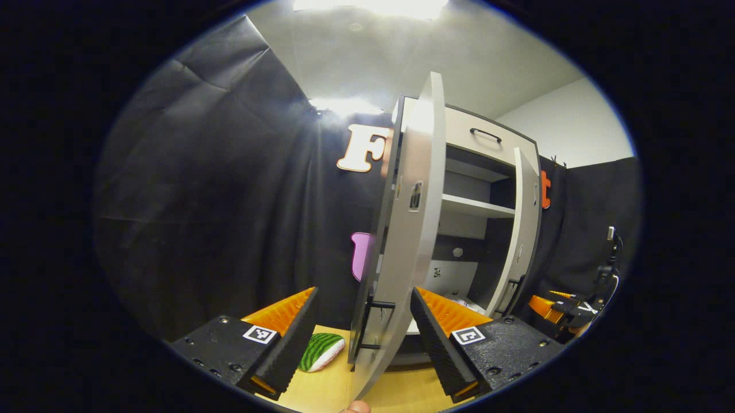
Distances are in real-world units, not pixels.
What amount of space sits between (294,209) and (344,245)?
286 mm

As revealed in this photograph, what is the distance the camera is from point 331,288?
74.8cm

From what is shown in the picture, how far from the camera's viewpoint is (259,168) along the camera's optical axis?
590 mm

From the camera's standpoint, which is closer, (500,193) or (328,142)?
(500,193)

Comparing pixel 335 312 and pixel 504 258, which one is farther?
pixel 335 312

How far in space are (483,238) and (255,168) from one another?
0.972 metres

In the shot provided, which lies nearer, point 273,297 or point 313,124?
point 273,297

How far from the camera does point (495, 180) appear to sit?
652 mm

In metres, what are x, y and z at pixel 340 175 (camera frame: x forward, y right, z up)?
(0.826, -0.121, 0.176)

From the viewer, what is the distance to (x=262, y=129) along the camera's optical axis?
1.869 feet

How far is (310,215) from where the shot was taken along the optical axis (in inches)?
31.17

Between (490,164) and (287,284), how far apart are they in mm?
937

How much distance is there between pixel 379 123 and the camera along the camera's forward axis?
96.1cm

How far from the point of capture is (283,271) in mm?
682

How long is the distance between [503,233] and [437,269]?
1.042ft

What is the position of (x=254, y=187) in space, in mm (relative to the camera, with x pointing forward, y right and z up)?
(574, -411, 91)

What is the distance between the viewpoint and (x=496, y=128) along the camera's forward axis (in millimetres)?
427

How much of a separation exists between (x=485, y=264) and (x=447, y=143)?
575 mm

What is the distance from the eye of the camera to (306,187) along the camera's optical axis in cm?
80.6

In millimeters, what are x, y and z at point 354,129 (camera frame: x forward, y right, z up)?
(911, -68, 495)

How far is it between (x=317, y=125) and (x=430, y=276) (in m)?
1.020
